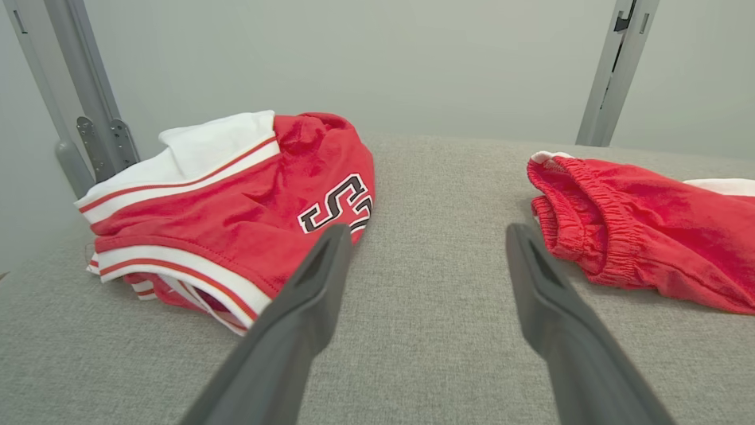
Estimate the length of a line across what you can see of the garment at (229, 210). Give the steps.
True size ≈ 21.9 cm
Opposite edges: (133, 288), (343, 119)
Size in the image = √((343 - 133)² + (288 - 119)²) = 270 px
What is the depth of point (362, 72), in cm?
75.5
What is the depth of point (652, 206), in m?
0.272
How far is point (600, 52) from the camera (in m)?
0.730
